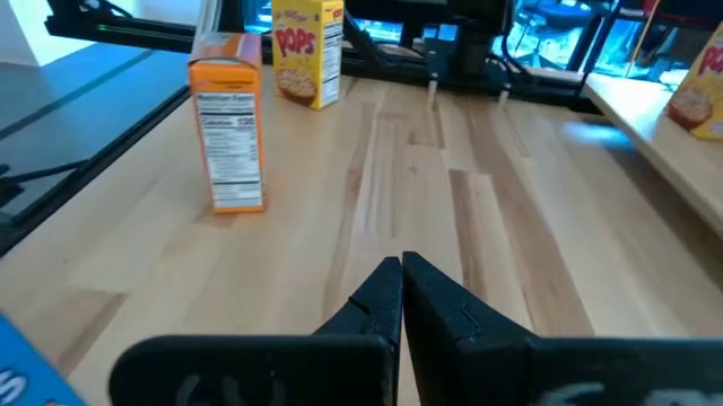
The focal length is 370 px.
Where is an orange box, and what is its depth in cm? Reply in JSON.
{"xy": [224, 63], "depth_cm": 22.7}
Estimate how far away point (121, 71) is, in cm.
236.0
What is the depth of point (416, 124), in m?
0.459
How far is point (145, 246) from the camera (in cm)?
26.2
